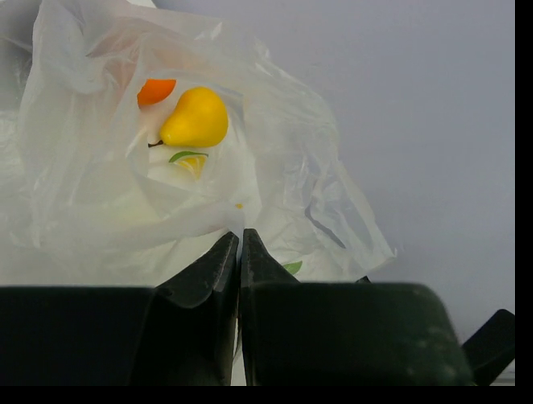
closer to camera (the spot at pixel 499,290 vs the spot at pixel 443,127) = spot at pixel 443,127
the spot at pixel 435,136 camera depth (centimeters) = 44.5
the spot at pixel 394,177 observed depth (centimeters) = 50.1
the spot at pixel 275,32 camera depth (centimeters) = 45.1
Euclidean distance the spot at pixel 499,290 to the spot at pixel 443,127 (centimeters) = 31.5
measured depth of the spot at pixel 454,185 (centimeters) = 47.1
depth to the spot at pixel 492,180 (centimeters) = 44.7
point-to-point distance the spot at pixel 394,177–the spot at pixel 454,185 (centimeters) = 8.4
